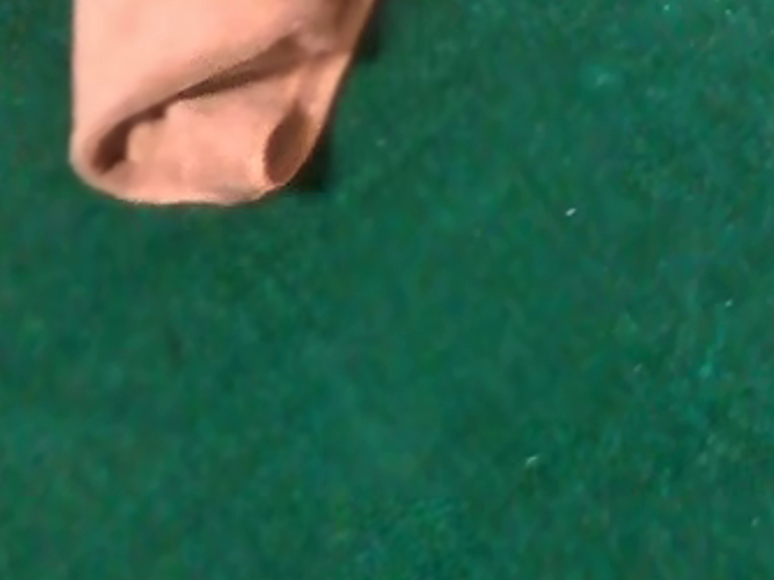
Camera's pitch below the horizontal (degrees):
74 deg
